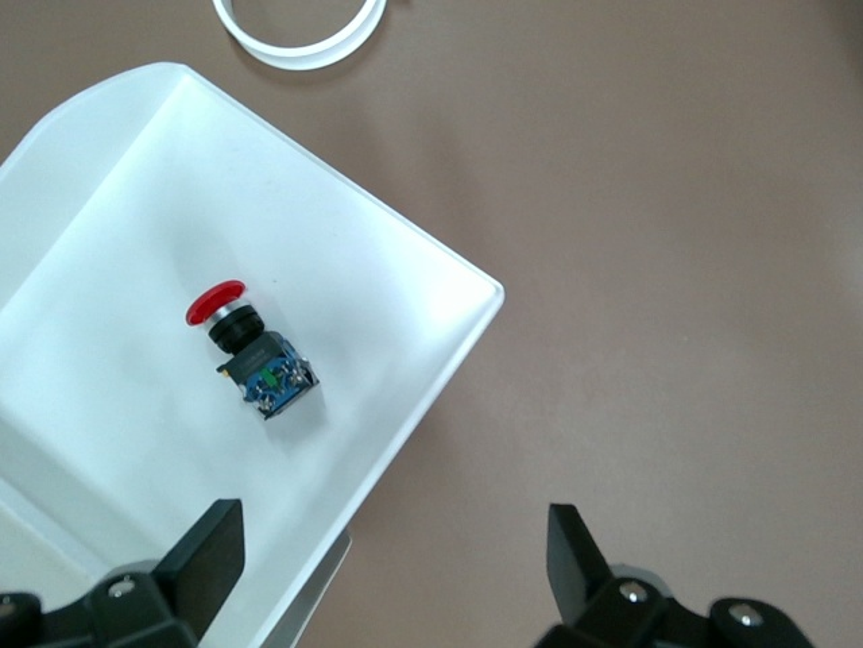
Query: In the tool frame, what is the left/right and up/down move toward the red cap?
Result: 10.8 cm to the left and 6.3 cm up.
Query: Is the red cap still farther away than 30 cm along the line the tool tip is pointing? Reply YES or NO.
Result: NO.
